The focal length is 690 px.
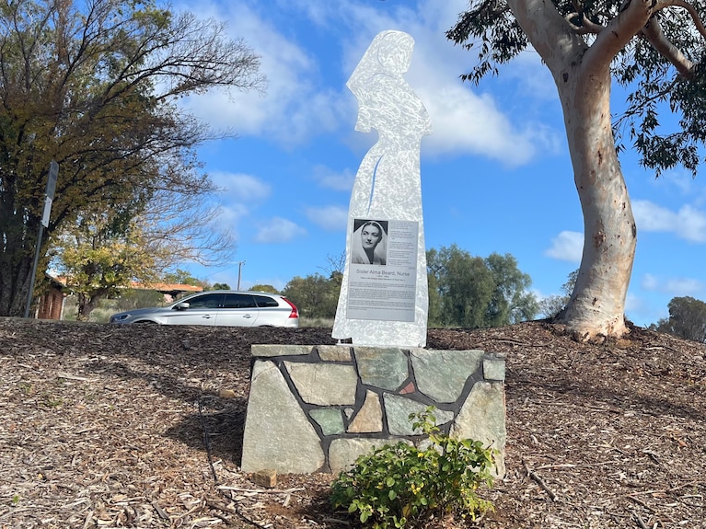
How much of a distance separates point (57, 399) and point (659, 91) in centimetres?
1198

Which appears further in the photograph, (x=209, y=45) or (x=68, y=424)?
(x=209, y=45)

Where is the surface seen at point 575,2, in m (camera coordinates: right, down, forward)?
(3.60, -4.24, 11.12)

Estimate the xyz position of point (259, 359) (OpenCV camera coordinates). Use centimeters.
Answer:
(-72, 73, 532)

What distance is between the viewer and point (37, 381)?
269 inches

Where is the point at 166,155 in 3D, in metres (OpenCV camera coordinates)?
(-4.83, -2.83, 18.06)

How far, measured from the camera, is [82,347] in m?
8.30

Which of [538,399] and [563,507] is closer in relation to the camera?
[563,507]

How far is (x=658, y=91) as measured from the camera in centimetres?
1332

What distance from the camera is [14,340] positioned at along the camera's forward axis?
27.7ft

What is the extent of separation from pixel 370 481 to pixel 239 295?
12.0 meters

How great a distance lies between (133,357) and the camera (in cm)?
804

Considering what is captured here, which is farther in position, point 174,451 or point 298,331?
point 298,331

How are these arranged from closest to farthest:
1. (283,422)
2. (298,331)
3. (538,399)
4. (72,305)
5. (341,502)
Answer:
(341,502) < (283,422) < (538,399) < (298,331) < (72,305)

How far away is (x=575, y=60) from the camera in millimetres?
9710

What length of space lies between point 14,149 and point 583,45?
1333 cm

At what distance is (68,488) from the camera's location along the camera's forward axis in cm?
470

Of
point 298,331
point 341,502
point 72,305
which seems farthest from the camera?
point 72,305

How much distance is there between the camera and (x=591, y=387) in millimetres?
7531

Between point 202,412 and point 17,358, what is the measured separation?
2701 mm

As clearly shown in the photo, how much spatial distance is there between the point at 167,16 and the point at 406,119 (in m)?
14.0

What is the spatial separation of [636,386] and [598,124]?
12.6ft

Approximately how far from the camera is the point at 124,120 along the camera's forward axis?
673 inches
